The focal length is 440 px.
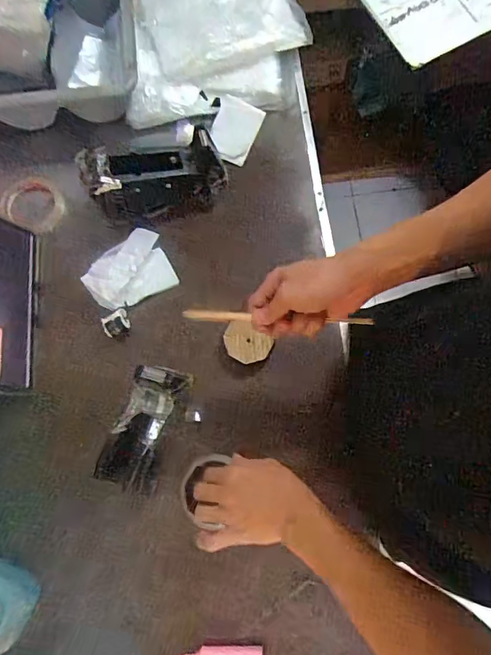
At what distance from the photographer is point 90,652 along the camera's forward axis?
21.84 inches

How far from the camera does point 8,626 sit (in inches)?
21.20

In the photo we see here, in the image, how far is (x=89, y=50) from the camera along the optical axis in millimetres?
753

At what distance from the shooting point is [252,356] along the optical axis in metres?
0.626

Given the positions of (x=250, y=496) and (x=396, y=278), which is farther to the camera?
(x=250, y=496)

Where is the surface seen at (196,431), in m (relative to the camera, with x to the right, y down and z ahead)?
(-0.066, 0.143, 0.612)

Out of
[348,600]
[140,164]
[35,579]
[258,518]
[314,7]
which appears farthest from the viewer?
[314,7]

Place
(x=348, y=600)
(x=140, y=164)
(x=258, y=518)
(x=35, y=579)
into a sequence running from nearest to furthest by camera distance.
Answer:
(x=348, y=600) → (x=258, y=518) → (x=35, y=579) → (x=140, y=164)

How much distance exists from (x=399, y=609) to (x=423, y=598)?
0.025 meters

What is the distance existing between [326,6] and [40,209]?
0.684 meters

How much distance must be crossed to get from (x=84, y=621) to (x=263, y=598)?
8.75 inches

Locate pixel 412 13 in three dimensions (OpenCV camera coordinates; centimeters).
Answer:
(31.5, -58.9, 79.9)

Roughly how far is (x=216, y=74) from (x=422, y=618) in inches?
31.41

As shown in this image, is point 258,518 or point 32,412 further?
point 32,412

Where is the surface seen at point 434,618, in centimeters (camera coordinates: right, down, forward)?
(15.5, 23.7, 35.6)

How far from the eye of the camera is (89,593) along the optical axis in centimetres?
57.1

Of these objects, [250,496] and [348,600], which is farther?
[250,496]

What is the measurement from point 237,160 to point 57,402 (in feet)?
1.511

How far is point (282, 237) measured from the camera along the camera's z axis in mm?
701

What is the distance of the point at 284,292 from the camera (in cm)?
45.3

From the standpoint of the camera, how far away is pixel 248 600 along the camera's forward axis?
0.564 metres

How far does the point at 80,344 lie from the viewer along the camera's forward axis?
66.7cm

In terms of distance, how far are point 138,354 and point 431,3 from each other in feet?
2.740
